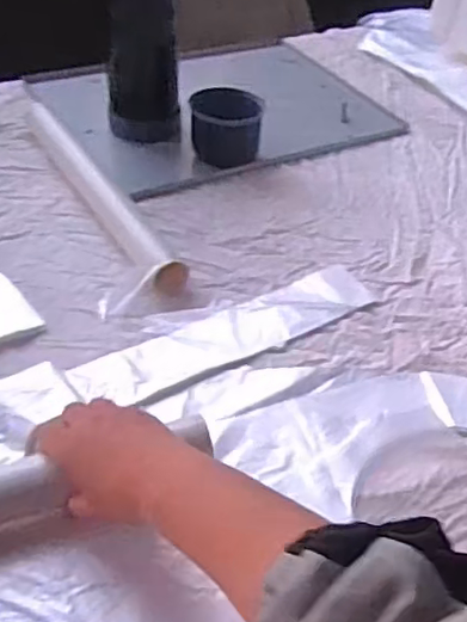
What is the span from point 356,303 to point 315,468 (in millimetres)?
215

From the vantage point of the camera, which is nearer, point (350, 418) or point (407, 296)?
point (350, 418)

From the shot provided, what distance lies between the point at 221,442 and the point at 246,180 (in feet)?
1.340

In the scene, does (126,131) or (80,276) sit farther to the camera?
(126,131)

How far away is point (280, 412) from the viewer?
1.977 feet

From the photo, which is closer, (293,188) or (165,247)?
(165,247)

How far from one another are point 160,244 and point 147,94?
0.898 ft

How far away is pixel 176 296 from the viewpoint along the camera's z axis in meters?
0.710

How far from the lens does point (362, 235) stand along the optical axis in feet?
2.659

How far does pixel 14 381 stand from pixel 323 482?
0.259m

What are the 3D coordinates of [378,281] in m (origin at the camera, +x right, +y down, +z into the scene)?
(0.151, -0.030, 0.747)

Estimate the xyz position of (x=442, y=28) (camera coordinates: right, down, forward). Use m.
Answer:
(0.329, -0.442, 1.129)

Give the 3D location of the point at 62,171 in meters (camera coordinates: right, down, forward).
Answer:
(-0.193, -0.159, 0.865)

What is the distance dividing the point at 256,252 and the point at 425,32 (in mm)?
655

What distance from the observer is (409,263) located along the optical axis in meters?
0.770

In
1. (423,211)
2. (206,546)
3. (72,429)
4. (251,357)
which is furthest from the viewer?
(423,211)

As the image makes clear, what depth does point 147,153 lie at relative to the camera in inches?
38.10

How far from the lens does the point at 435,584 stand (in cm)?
27.3

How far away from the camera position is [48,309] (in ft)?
2.264

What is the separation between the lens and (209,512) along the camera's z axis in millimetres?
406

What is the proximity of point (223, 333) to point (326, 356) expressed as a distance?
0.097 m

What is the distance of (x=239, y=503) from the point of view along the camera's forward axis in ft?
1.337

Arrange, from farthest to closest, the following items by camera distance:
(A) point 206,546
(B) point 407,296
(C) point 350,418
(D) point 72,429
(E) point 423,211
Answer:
1. (E) point 423,211
2. (B) point 407,296
3. (C) point 350,418
4. (D) point 72,429
5. (A) point 206,546
